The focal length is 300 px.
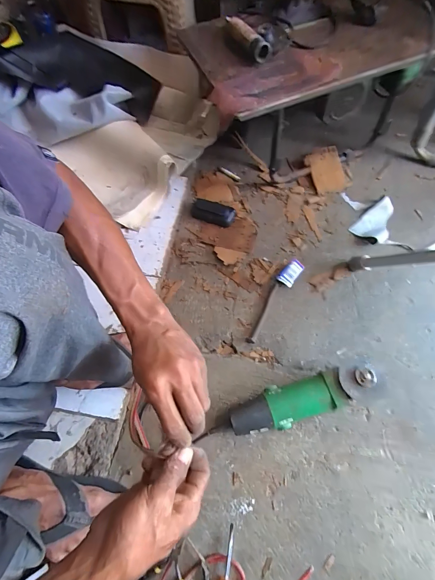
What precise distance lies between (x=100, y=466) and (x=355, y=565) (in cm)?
43.2

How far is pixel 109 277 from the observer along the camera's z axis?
359 millimetres

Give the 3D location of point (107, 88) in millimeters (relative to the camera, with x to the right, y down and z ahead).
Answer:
(-267, -486, 735)

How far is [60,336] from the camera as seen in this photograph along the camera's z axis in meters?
0.270

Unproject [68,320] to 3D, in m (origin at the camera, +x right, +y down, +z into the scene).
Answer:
(-0.127, 0.026, 0.260)

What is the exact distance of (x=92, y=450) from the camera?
0.547 meters

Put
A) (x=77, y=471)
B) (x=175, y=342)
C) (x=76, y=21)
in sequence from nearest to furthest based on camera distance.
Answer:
(x=175, y=342) < (x=77, y=471) < (x=76, y=21)

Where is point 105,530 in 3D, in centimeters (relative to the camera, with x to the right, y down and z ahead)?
(-10.3, 22.1, 27.9)

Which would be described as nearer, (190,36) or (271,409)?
(271,409)

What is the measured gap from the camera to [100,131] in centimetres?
76.7

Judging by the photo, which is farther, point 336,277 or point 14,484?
point 336,277

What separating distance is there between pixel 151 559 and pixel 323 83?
73.6 centimetres

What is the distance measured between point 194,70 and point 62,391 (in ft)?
2.731

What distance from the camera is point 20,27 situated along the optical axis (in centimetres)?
82.2

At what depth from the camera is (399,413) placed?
0.542 meters

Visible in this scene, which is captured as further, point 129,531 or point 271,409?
point 271,409

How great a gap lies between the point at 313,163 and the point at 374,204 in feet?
0.611

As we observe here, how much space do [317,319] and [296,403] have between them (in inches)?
7.39

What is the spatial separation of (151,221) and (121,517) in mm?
592

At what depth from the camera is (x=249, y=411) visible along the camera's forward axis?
50.5 cm

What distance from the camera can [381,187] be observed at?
757mm

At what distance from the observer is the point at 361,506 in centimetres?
48.4

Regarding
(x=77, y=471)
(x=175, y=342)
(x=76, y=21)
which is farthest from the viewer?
(x=76, y=21)
